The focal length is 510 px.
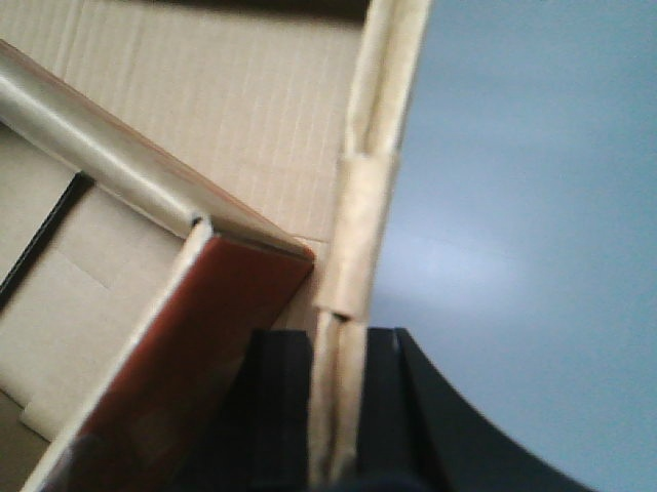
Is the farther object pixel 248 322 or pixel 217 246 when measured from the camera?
pixel 248 322

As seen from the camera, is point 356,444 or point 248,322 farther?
point 248,322

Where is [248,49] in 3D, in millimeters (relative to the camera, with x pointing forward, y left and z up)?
(270, 42, 96)

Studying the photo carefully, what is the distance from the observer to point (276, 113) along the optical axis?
10.39 inches

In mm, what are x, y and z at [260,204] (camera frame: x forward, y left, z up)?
(258, 35, 13)

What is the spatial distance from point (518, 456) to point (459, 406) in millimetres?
14

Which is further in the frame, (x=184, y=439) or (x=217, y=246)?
(x=184, y=439)

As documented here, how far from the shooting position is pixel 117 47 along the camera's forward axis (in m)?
0.29

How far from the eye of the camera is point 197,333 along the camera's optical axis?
124mm

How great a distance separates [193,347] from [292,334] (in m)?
0.03

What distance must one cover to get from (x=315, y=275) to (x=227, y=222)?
110 mm

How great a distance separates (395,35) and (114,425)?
4.03 inches

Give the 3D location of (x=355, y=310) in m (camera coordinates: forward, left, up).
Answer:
(0.086, -0.005, -0.014)

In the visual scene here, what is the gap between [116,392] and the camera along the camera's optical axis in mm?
108

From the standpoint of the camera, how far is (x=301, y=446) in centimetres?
7.7

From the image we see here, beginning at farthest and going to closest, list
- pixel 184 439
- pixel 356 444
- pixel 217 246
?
pixel 184 439
pixel 217 246
pixel 356 444

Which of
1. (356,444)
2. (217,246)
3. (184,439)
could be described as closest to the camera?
(356,444)

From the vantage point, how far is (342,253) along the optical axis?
0.286ft

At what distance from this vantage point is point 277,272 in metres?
0.16

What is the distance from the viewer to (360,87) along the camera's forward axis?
0.09 m

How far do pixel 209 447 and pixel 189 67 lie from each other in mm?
243

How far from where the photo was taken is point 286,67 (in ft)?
0.86

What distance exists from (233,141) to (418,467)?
218mm
